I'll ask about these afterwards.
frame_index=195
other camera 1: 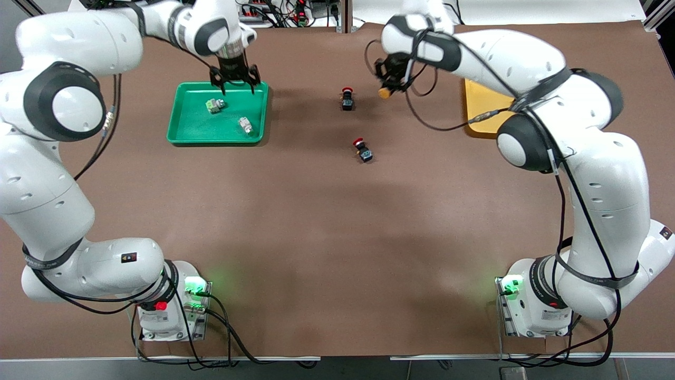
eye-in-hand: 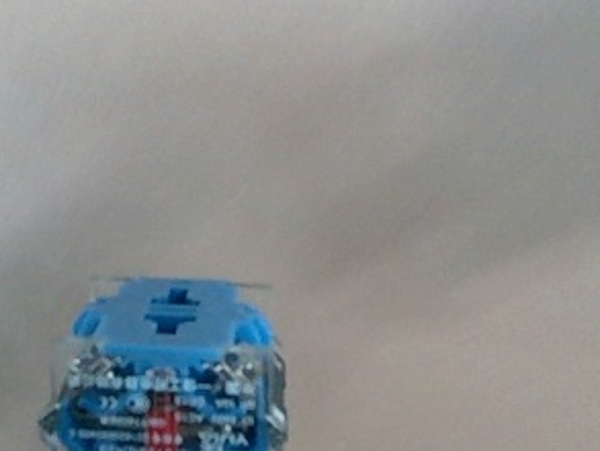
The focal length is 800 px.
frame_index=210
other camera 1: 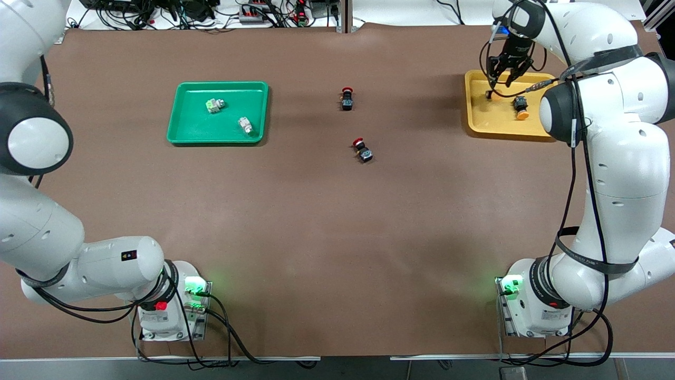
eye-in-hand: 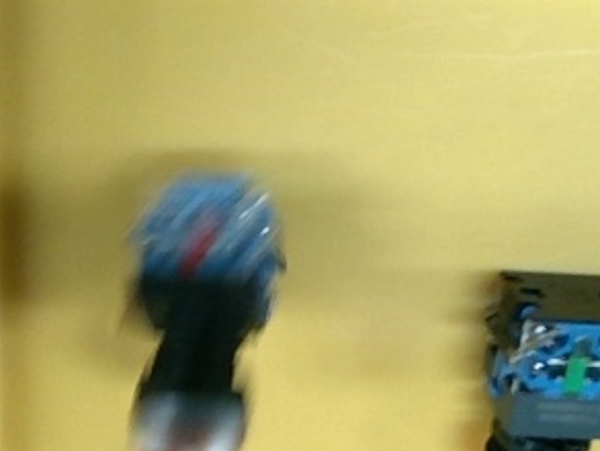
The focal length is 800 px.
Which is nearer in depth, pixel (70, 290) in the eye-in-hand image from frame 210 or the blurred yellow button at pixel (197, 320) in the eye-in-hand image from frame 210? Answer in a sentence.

The blurred yellow button at pixel (197, 320) in the eye-in-hand image from frame 210 sits closer.

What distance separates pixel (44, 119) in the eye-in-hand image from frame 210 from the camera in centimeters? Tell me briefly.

22 cm.

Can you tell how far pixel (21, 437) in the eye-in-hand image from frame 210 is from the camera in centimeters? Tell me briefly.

Depth: 27 cm.

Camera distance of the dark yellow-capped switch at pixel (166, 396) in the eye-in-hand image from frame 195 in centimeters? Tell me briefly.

Approximately 11 cm.

